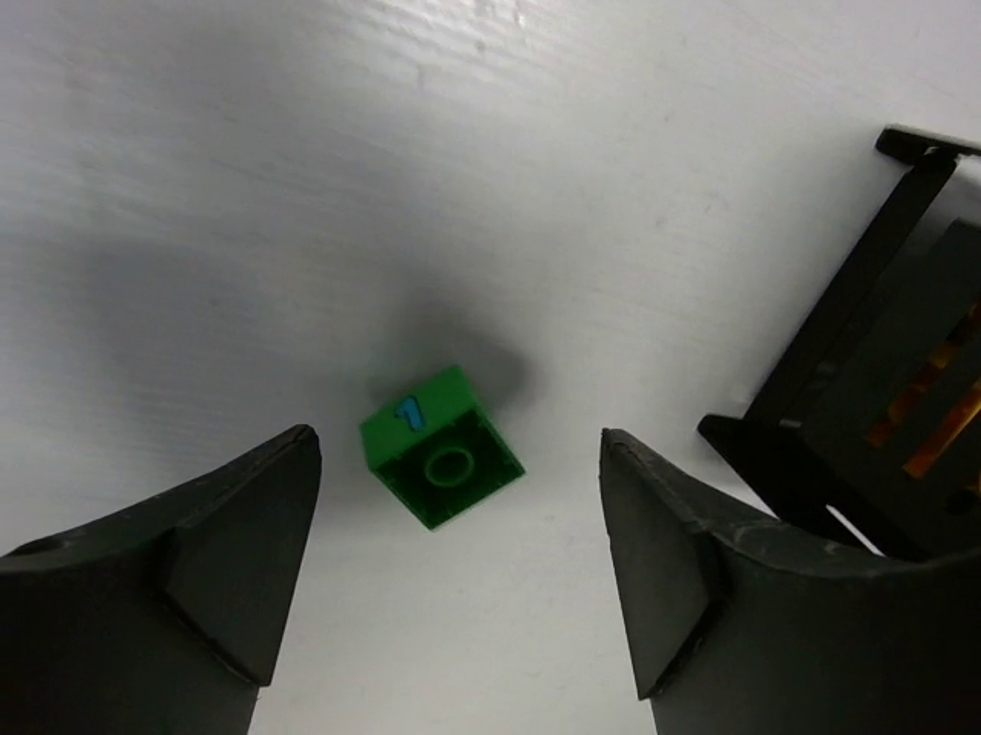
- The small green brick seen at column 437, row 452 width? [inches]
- approximately 1.2 in
